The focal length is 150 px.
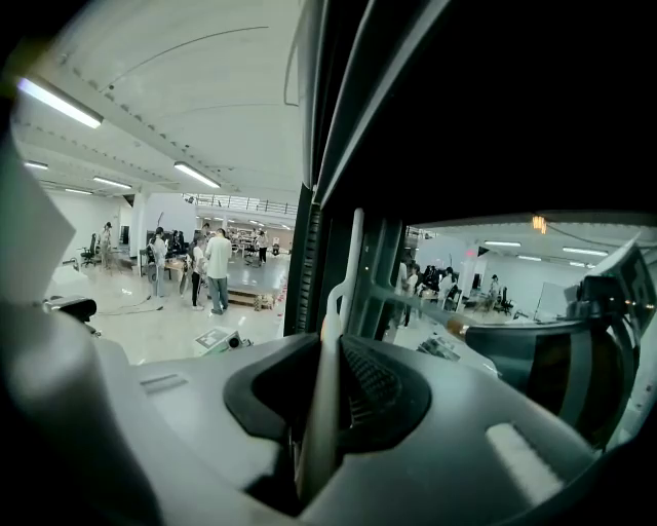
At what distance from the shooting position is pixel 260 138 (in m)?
1.417

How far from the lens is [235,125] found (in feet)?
3.903

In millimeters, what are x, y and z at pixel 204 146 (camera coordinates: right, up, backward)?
(-1697, 1511, -1461)

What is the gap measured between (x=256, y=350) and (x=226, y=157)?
2.723 meters

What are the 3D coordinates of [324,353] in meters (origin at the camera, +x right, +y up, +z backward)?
(-0.004, -0.064, -0.096)

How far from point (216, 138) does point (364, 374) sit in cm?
244.5

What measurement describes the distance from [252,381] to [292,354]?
0.094 feet

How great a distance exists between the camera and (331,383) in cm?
7.7

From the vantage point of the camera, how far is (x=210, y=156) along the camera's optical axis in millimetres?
1702

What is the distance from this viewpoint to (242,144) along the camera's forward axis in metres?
1.511

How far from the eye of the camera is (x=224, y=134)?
1.297 metres

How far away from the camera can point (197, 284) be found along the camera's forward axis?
7.112 ft

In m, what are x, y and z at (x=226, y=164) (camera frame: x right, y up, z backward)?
(-1.653, 1.482, -1.954)

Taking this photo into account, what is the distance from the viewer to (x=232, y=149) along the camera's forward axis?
160.0 centimetres

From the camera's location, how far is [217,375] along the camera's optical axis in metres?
0.047
